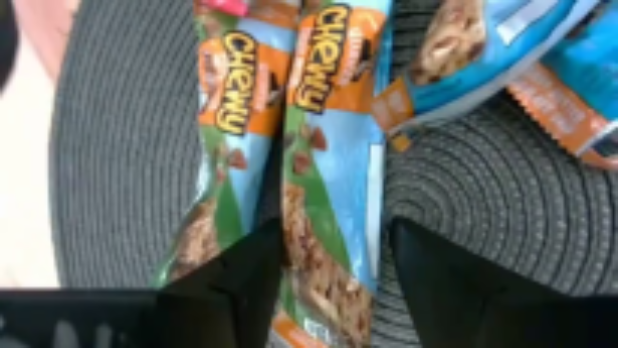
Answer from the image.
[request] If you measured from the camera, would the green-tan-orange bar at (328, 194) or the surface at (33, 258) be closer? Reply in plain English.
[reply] Between the green-tan-orange bar at (328, 194) and the surface at (33, 258), the one closer to the camera is the green-tan-orange bar at (328, 194).
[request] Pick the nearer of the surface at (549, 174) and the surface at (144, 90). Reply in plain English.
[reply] Weighing the surface at (549, 174) against the surface at (144, 90) for camera distance, the nearer is the surface at (549, 174).
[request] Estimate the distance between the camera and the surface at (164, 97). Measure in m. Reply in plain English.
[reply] Relative to the camera, the surface at (164, 97) sits at a depth of 0.143 metres.
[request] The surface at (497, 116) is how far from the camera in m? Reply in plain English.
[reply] The depth of the surface at (497, 116) is 0.100 metres.
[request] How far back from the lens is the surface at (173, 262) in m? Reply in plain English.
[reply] The surface at (173, 262) has a depth from the camera of 0.114 metres.
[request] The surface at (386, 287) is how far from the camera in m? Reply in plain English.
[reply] In camera coordinates, the surface at (386, 287) has a depth of 0.114 metres.
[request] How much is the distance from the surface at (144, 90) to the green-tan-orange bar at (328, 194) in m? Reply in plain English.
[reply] The surface at (144, 90) and the green-tan-orange bar at (328, 194) sit about 0.111 metres from each other.
